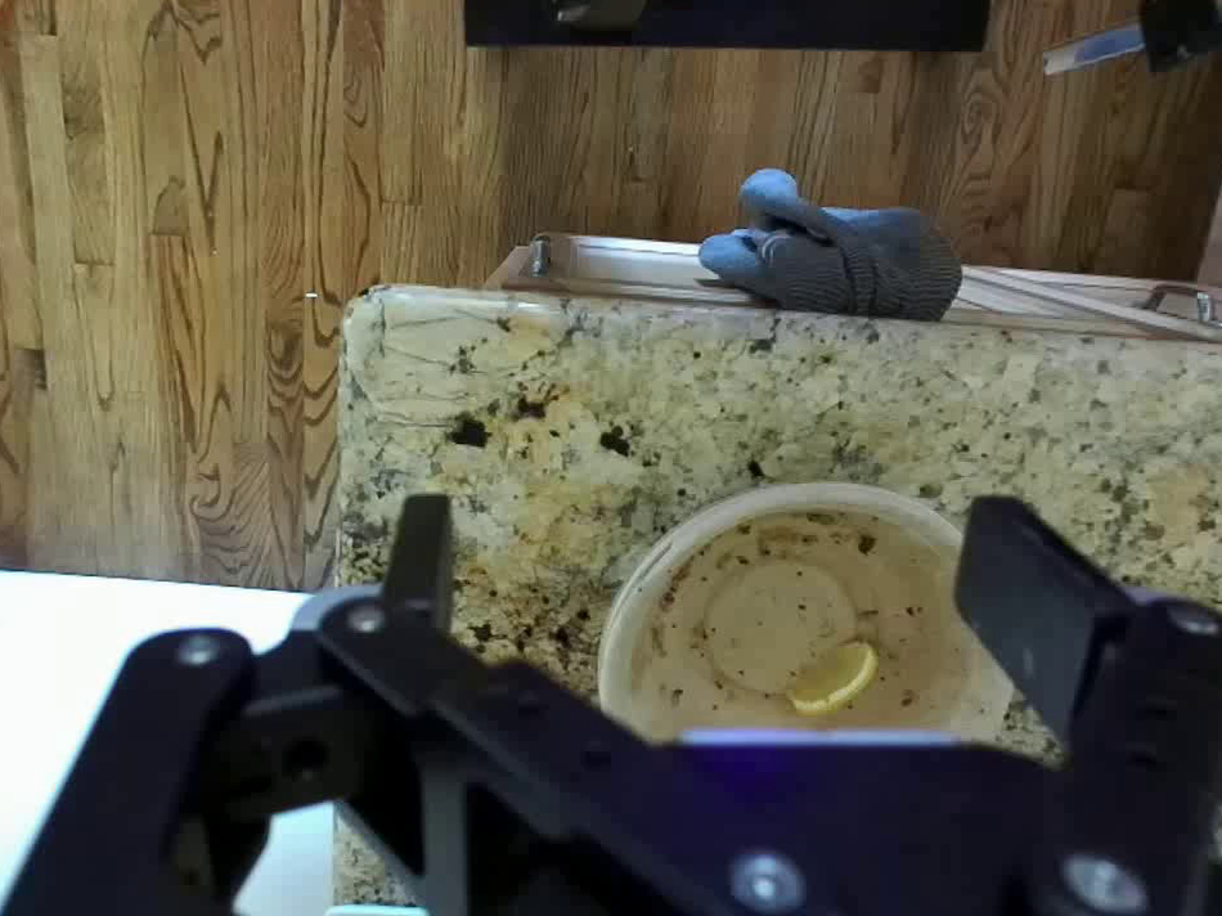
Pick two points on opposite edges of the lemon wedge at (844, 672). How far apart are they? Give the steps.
Physical size: about 5.3 cm
Endpoints: (795, 707), (874, 651)
Size in the image = sqrt((874 - 795)^2 + (707 - 651)^2) = 97 px
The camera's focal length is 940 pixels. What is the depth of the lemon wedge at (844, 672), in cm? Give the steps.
Depth = focal length * physical size / size in the image = 940 * 5.3 / 97 = 51.4 cm
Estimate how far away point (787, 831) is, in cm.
7.4
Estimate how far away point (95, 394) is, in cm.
155.1
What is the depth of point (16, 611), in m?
1.551
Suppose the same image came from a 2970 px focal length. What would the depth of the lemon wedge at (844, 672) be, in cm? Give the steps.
Depth = focal length * physical size / size in the image = 2970 * 5.3 / 97 = 162.3 cm
